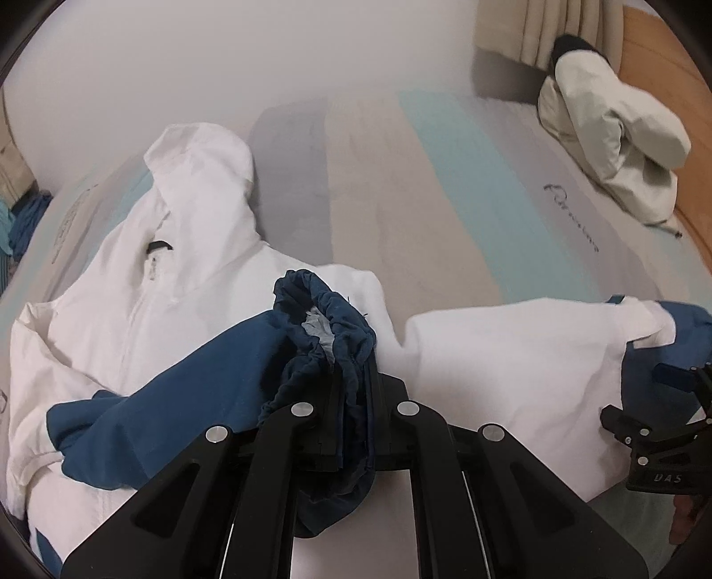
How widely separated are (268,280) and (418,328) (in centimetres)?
11.5

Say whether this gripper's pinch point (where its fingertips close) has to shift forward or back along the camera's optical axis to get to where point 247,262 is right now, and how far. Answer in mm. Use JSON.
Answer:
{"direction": "forward", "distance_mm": 91}

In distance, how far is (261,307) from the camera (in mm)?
185

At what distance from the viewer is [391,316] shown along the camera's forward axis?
198 mm

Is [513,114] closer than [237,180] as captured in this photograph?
No

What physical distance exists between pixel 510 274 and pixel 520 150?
0.946 ft

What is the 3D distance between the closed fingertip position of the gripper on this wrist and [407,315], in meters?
0.081

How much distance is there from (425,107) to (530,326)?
0.465 meters

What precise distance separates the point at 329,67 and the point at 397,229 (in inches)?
18.64

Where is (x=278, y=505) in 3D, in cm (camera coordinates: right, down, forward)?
(-1.5, 4.3, 4.1)

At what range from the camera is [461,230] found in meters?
0.253

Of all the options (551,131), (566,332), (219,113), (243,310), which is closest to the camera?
(566,332)

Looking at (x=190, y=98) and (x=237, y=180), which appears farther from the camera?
(x=190, y=98)

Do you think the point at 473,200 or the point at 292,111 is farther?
the point at 292,111

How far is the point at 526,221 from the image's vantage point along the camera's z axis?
261mm

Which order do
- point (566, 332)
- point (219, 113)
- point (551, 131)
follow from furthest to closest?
point (219, 113)
point (551, 131)
point (566, 332)

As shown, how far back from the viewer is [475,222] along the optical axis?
0.259 metres

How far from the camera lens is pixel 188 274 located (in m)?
0.210

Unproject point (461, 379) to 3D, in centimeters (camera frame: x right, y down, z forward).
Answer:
(6.0, 4.8, 13.5)

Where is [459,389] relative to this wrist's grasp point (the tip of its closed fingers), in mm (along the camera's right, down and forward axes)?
(58, 18, 2)

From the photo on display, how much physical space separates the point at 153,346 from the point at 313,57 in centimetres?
60.2

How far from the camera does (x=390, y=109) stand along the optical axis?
41.6 cm

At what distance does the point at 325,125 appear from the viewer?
0.389 metres

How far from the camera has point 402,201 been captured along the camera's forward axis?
28.0cm

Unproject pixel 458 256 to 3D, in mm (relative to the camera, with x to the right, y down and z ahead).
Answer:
(96, -31, 233)

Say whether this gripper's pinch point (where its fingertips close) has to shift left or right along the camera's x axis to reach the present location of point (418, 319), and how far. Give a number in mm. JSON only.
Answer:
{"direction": "right", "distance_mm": 41}

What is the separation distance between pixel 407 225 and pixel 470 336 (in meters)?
0.143
